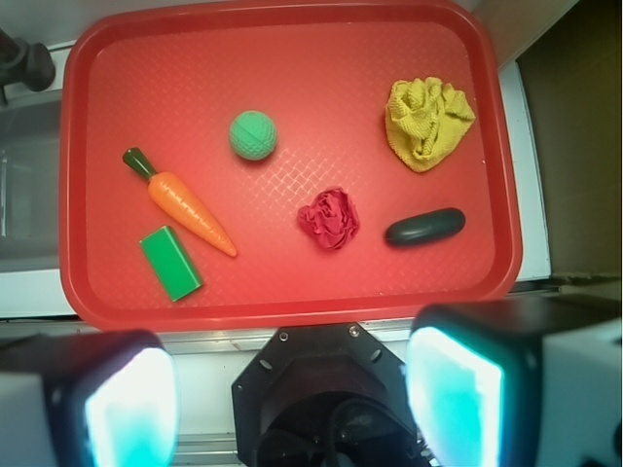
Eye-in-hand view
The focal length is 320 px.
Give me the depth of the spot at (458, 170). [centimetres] 29.5
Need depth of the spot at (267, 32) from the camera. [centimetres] 30.0
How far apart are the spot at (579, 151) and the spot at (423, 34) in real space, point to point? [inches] 7.1
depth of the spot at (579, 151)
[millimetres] 255
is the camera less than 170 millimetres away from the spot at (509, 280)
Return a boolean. false
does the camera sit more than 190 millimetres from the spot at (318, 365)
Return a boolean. true
